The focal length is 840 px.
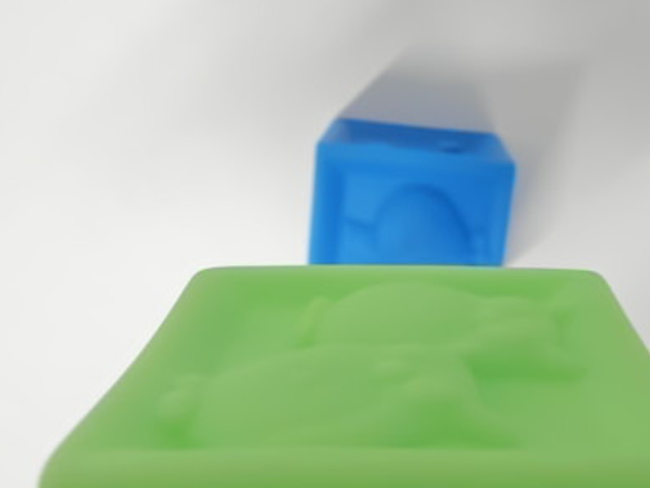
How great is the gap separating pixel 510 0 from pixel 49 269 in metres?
0.175

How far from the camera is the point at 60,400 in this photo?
30.9cm

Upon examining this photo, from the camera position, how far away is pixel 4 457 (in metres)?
0.318

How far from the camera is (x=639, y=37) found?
0.257 m

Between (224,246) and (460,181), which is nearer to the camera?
(460,181)

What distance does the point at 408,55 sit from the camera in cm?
26.5

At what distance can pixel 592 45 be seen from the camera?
0.259 meters

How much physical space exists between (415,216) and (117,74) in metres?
0.111

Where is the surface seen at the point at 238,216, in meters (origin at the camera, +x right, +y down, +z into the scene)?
(-0.029, -0.009, 0.285)

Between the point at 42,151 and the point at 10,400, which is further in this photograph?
the point at 10,400

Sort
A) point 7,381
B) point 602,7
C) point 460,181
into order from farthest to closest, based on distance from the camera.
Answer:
point 7,381 → point 602,7 → point 460,181

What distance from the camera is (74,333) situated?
302 mm

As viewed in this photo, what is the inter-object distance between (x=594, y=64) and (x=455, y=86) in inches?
1.72

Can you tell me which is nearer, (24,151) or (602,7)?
(602,7)

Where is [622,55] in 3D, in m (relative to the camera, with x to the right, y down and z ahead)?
(0.092, -0.059, 0.259)

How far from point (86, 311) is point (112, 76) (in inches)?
3.17

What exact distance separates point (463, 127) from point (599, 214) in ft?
0.176

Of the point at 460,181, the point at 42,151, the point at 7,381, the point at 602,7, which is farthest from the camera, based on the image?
the point at 7,381

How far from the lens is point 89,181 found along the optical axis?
0.939 ft

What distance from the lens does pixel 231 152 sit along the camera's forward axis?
0.915ft

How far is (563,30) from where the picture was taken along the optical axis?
259 millimetres

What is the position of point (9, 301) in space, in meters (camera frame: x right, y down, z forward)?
(-0.107, 0.020, 0.301)

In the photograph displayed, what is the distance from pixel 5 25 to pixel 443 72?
0.135m
